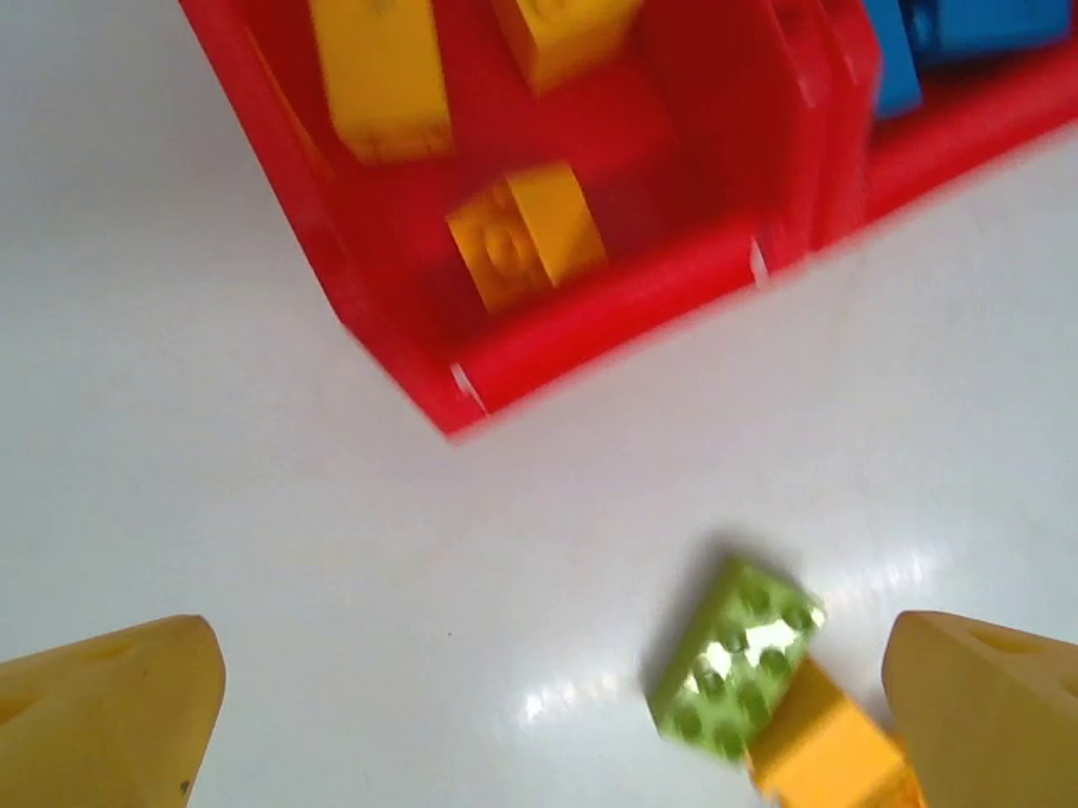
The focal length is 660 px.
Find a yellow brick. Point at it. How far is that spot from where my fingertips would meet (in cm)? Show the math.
Where the fingertips would meet: pixel (550, 649), depth ~ 9.4 cm
Yellow brick: pixel (383, 79), depth ~ 18.0 cm
Forward = object depth - fingertip depth = 18.0 - 9.4 = 8.6 cm
Right of the fingertips ~ -4.4 cm
Down from the fingertips ~ -12.3 cm
Total distance = sqrt(forward**2 + right**2 + down**2) = sqrt(8.6**2 + (-4.4)**2 + (-12.3)**2) = 15.6 cm
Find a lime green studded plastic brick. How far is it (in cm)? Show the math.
Pixel: (728, 677)
Edges: (689, 743), (780, 582)
Span in pixels = sqrt((780 - 689)**2 + (743 - 582)**2) = 185 px
True span ~ 6.2 cm
Distance from the camera = focal length * true span / span in pixels = 660 * 6.2 / 185 = 22.1 cm
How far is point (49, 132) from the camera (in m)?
0.207
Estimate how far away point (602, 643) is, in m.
0.238
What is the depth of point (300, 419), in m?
0.222
